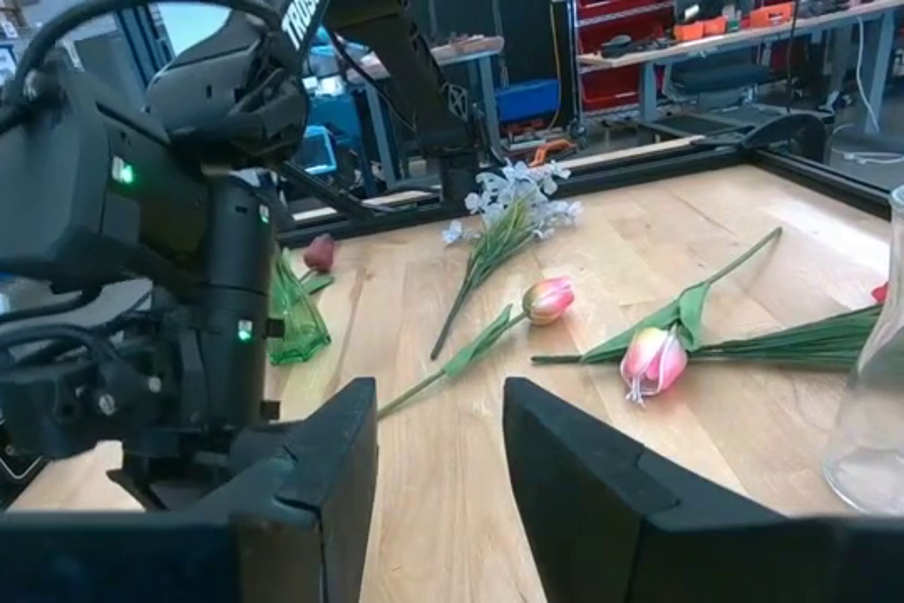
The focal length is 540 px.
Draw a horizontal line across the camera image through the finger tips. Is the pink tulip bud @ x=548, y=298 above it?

yes

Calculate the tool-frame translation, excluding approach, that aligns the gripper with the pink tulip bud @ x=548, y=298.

right: 11.3 centimeters and down: 9.3 centimeters

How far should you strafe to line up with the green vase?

left: 9.8 centimeters

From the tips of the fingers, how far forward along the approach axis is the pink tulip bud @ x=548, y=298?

31.0 centimeters

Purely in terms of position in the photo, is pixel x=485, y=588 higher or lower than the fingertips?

lower

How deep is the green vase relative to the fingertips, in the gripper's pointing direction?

35.7 centimeters

